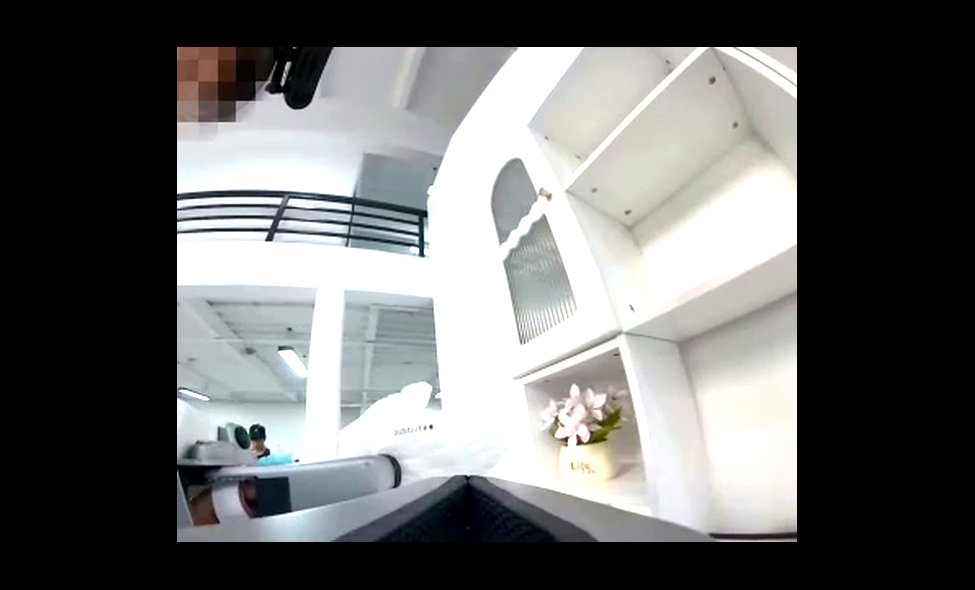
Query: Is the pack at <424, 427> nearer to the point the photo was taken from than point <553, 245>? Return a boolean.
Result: True
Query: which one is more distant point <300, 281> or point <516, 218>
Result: Point <300, 281>.
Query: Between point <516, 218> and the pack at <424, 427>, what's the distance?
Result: 586 mm.
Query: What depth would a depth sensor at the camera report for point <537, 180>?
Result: 580 mm.
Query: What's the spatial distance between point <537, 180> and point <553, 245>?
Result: 187 mm.
